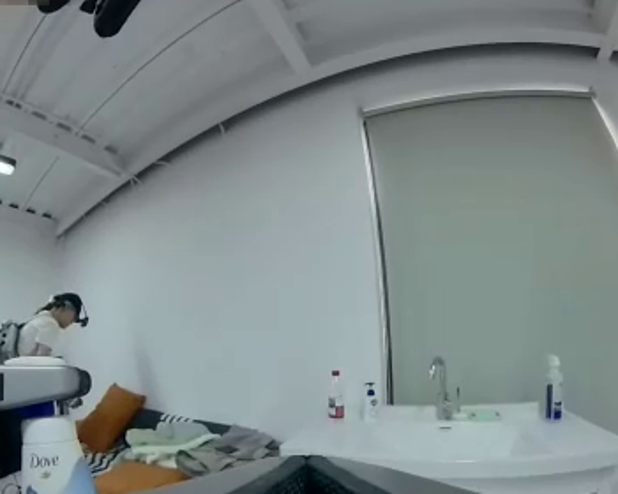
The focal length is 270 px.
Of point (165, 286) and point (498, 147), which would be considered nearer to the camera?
point (498, 147)

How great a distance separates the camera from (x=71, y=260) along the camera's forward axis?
8.775ft

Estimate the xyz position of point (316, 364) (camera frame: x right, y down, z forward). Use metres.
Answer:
(0.038, 0.546, 1.163)

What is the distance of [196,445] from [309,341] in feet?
2.61

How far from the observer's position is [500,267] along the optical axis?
1141mm

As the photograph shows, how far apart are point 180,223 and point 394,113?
5.201 feet

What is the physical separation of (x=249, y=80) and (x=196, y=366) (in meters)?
1.91

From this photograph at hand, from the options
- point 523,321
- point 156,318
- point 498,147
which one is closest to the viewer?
point 523,321

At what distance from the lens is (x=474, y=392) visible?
3.281 feet

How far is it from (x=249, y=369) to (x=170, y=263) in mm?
993

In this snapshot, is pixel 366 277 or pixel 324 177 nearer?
pixel 366 277

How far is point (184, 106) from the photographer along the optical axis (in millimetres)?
1903

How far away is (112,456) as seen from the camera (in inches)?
42.71

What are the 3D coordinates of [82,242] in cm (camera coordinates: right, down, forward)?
(-261.5, -19.9, 261.4)

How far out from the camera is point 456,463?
45.4cm

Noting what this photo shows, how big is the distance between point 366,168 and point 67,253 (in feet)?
11.95

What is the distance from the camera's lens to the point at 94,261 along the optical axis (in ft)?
7.70

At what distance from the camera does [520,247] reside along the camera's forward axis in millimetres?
1131

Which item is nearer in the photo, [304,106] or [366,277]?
[366,277]

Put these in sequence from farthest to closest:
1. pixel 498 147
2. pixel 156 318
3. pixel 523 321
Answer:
pixel 156 318 → pixel 498 147 → pixel 523 321

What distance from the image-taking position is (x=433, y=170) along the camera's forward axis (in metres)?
1.43

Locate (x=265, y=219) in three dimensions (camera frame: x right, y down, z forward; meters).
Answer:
(-0.244, -0.160, 1.541)

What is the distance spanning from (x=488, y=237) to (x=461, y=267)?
20.8cm
